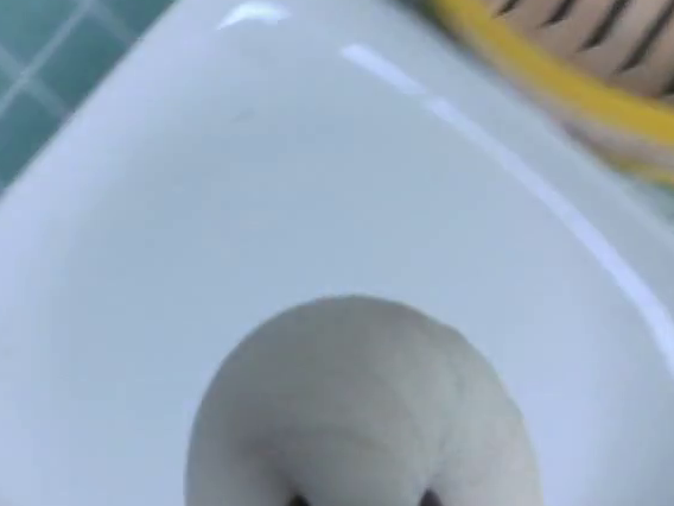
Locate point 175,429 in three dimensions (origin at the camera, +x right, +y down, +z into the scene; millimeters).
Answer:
(-57, 62, 373)

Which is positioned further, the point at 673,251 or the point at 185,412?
the point at 185,412

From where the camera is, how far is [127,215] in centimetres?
38.6

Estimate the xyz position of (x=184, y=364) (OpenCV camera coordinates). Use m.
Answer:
(-0.053, 0.039, 0.375)

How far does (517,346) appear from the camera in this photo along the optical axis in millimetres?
348

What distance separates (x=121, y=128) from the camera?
0.382 meters

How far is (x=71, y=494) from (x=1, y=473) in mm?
27

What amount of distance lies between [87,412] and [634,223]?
0.198 metres

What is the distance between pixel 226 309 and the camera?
37.4cm

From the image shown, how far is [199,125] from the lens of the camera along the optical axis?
1.253 ft

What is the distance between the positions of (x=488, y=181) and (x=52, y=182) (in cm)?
15.4

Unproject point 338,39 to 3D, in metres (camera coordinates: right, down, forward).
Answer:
(0.001, -0.072, 0.369)

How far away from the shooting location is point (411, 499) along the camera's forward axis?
107 mm

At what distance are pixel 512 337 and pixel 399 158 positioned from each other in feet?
0.233

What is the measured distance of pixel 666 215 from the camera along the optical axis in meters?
0.349

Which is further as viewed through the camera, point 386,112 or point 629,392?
point 386,112

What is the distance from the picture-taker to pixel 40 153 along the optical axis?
0.383 metres

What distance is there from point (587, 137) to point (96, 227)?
17.4cm

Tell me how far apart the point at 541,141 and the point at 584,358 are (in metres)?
0.070

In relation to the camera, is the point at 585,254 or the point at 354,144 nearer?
the point at 585,254

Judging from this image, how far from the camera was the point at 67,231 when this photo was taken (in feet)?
1.271
